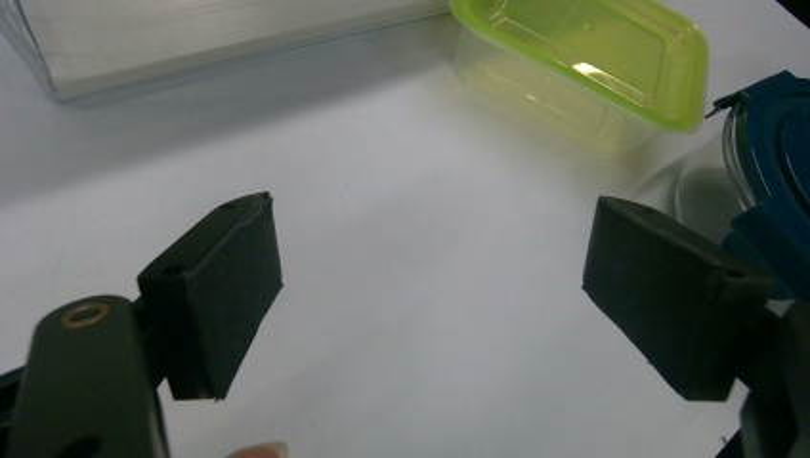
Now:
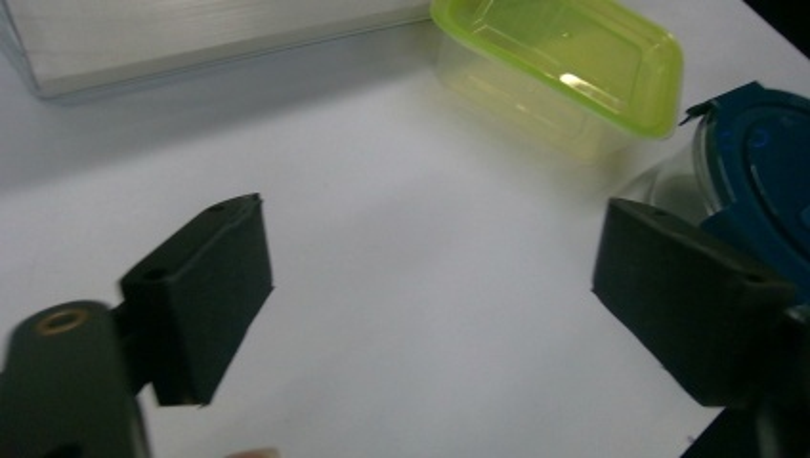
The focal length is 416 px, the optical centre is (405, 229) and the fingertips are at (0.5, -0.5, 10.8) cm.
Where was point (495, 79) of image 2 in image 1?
[514, 73]
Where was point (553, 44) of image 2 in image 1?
[573, 37]
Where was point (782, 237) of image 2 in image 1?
out of view
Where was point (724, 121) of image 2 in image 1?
[755, 112]
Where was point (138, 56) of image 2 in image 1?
[154, 56]
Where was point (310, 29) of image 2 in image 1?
[326, 25]
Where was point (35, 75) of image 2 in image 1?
[52, 78]
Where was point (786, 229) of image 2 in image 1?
out of view
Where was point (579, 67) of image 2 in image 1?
[601, 60]
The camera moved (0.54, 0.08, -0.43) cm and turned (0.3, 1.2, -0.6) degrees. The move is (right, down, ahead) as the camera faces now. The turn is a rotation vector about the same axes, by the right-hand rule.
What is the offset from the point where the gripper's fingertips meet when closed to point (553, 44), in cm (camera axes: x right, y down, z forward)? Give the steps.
In image 1: (573, 37)
Lens distortion: small
With the camera's turn undone = (573, 37) rotated by (-0.3, -1.2, 0.6) degrees = (565, 43)
Disparity in x = 565 - 553 = 12 px
Pixels from centre = 565 - 405 = 160 px
Depth = (focal length * move right - pixels from centre * move ahead) / disparity = (416 * 0.54 - 160 * (-0.43)) / 12 = (224.64 - (-68.8)) / 12 = 293.44 / 12 = 24.5 cm
Right of the camera = (x - centre x) * depth / focal length = (553 - 405) * 24.5 / 416 = 8.7 cm
Down from the camera = (y - centre y) * depth / focal length = (44 - 229) * 24.5 / 416 = -10.9 cm
From the fingertips = (right, down, depth) - fingertips = (8.7, -10.9, 24.5) - (0.5, -0.5, 10.8) = (8.2, -10.4, 13.7) cm
Between the fingers? no
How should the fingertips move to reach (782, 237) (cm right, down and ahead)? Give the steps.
In image 1: out of view, so can't triangulate
Estimated depth ~ 18.8 cm
Right of the camera ~ 17.2 cm
Down from the camera ~ 0.4 cm
From the fingertips = (right, down, depth) - fingertips = (17.2, 0.4, 18.8) - (0.5, -0.5, 10.8) = (16.7, 0.9, 8.0) cm
Between the fingers? no
